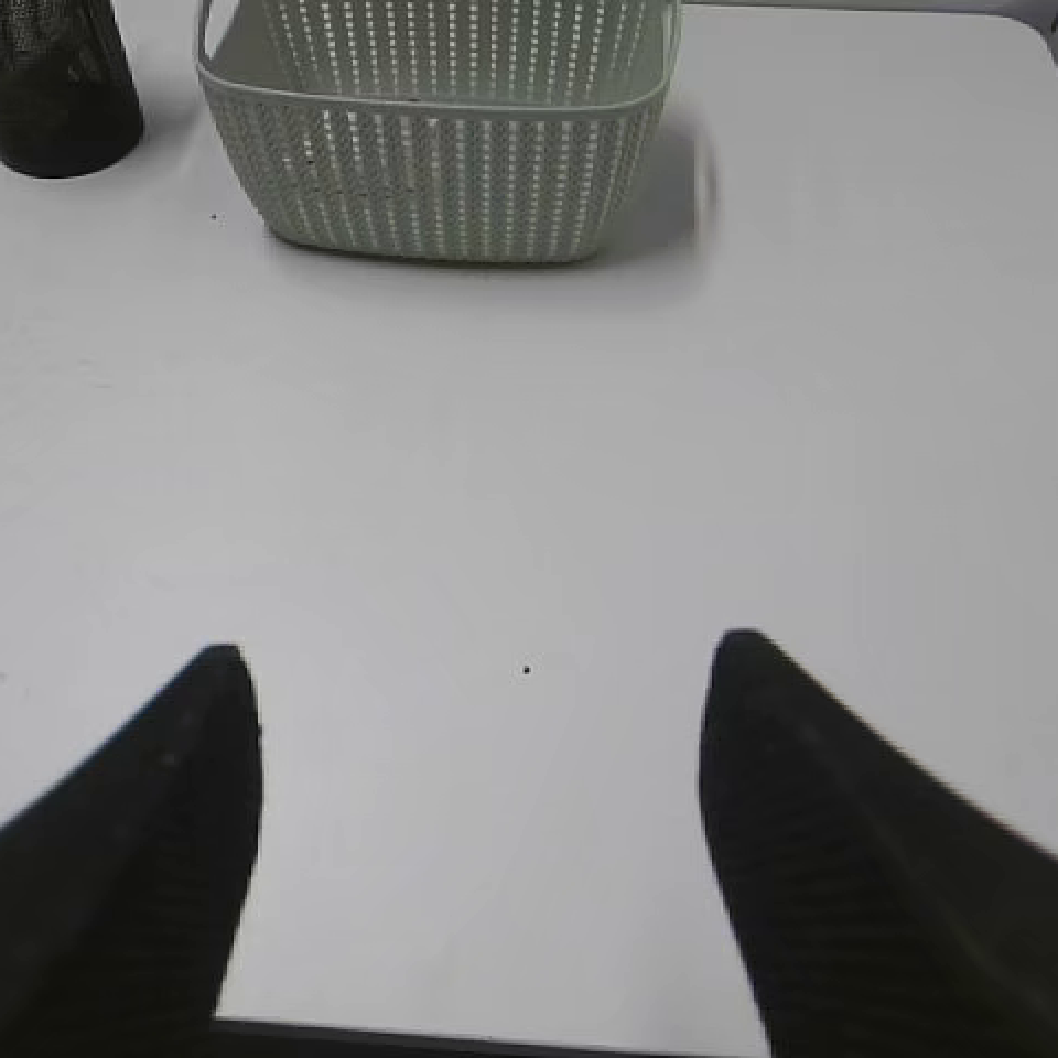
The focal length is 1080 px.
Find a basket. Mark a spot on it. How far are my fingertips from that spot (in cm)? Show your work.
Where the fingertips would meet: at (485, 714), depth ≈ 12.1 cm
Basket: at (435, 131), depth ≈ 44.1 cm
Forward = object depth − fingertip depth = 44.1 − 12.1 = 32.0 cm
Right of the fingertips ≈ -2.4 cm
Down from the fingertips ≈ -17.0 cm
Distance = √(forward² + right² + down²) = √(32.0² + (-2.4)² + (-17.0)²) = 36.3 cm
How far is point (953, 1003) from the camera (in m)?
0.065
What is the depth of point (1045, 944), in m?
0.066
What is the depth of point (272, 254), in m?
0.516
